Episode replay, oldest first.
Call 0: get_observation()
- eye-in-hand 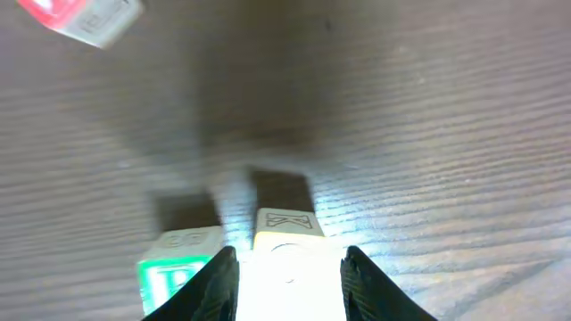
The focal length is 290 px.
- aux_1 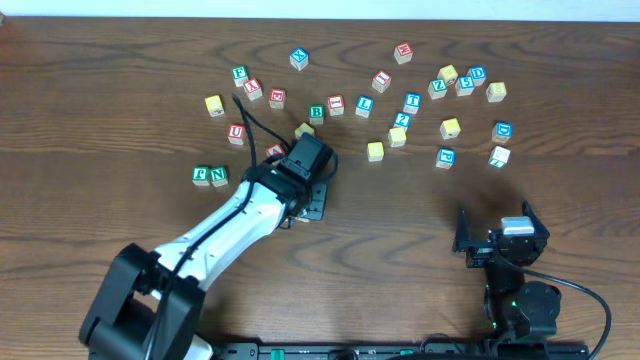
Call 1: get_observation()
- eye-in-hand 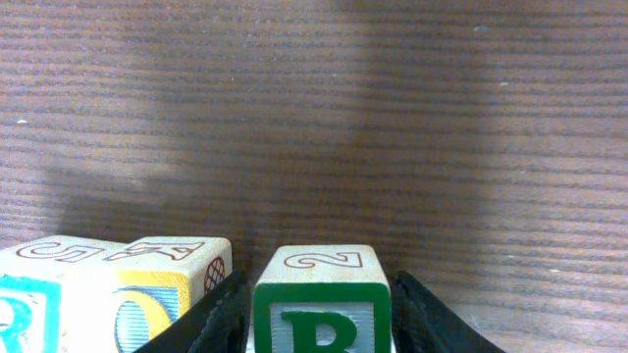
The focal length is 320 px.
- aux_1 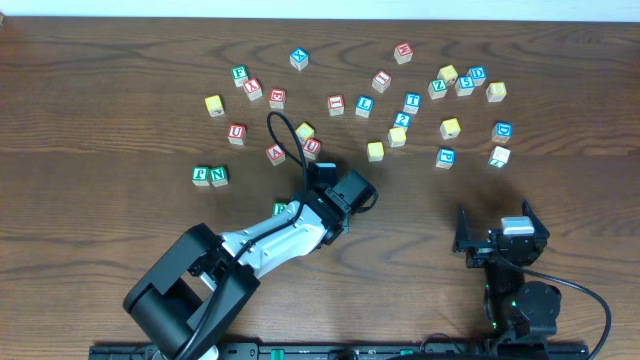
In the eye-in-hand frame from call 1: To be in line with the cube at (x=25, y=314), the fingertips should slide 67 mm left.
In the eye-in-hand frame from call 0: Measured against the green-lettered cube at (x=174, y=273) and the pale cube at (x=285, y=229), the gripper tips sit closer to the pale cube.
